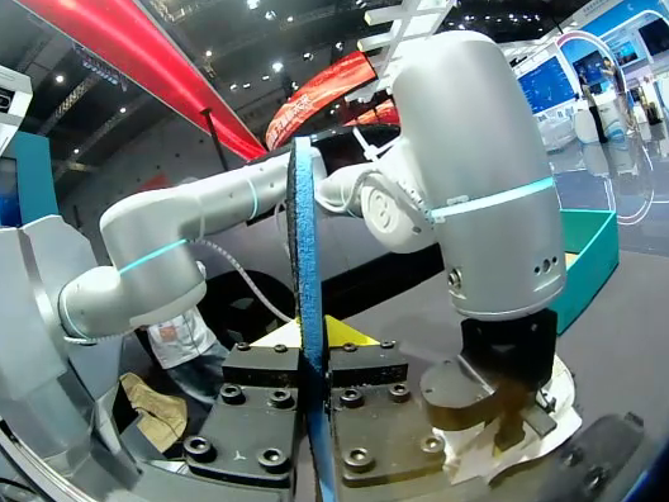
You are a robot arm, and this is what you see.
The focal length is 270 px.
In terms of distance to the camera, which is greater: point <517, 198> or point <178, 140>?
point <178, 140>
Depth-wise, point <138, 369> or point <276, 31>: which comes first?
point <138, 369>
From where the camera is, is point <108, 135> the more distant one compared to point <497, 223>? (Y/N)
Y.
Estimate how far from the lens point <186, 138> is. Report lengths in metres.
5.80
